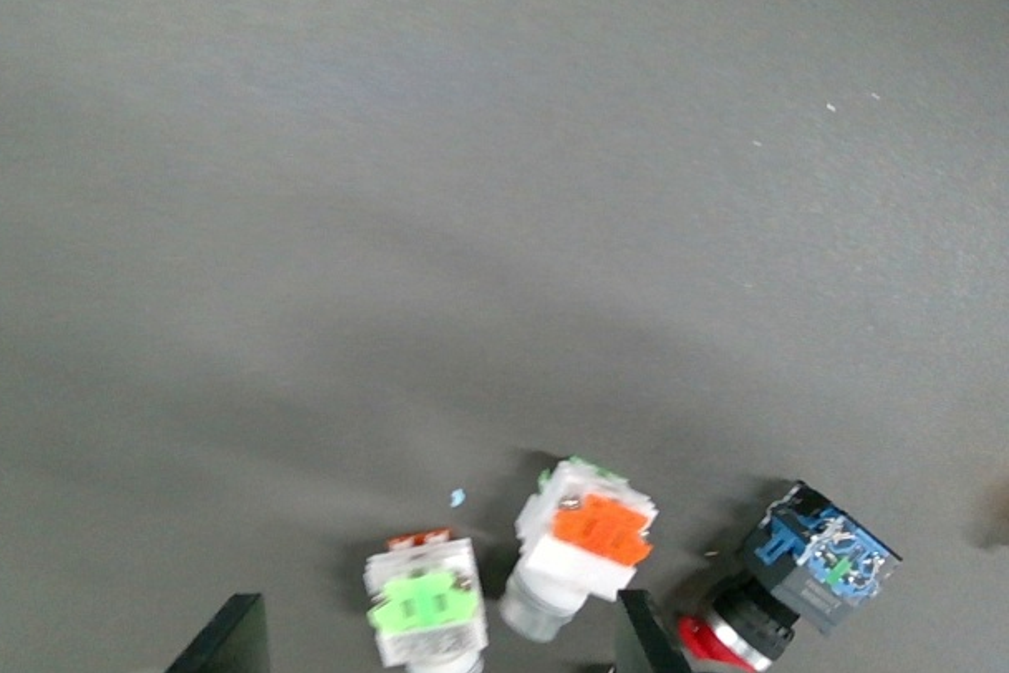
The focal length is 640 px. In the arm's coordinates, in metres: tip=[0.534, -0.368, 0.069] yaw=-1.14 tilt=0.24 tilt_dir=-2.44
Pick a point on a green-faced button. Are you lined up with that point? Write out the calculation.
Green-faced button: pixel (426, 612)
Where the gripper would land: (441, 496)
Gap right in the picture ≈ -0.007 m
Gap up in the picture ≈ -0.030 m
Picture right, in the arm's axes = (cos(yaw), sin(yaw)) = (cos(-1.14), sin(-1.14)) = (0.418, -0.909)
Picture up, in the arm's axes = (-sin(yaw), cos(yaw)) = (0.909, 0.418)
Move = gap right × picture right + gap up × picture up = -0.007 × (0.418, -0.909) + (-0.030) × (0.909, 0.418) = (-0.030, -0.006) m
New position = tip + move = (0.534, -0.368) + (-0.030, -0.006) = (0.504, -0.374) m
Length of the move = √((-0.030)² + (-0.006)²) = 0.031 m
Lined up (within 0.02 m)? 0.031 ≥ 0.02, so no
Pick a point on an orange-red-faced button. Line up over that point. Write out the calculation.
Orange-red-faced button: pixel (587, 539)
Where the gripper would land: (441, 496)
Gap right in the picture ≈ 0.048 m
Gap up in the picture ≈ -0.003 m
Picture right, in the arm's axes = (cos(yaw), sin(yaw)) = (cos(-1.14), sin(-1.14)) = (0.418, -0.909)
Picture up, in the arm's axes = (-sin(yaw), cos(yaw)) = (0.909, 0.418)
Move = gap right × picture right + gap up × picture up = 0.048 × (0.418, -0.909) + (-0.003) × (0.909, 0.418) = (0.017, -0.045) m
New position = tip + move = (0.534, -0.368) + (0.017, -0.045) = (0.551, -0.413) m
Length of the move = √(0.017² + (-0.045)²) = 0.048 m
Lined up to begin with (within 0.02 m)? 0.048 ≥ 0.02, so no
